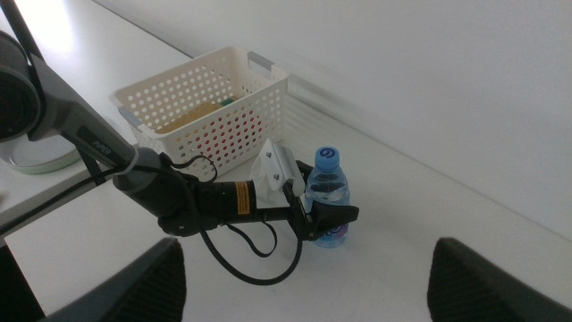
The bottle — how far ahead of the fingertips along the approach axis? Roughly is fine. 15 inches
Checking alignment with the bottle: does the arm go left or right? Right
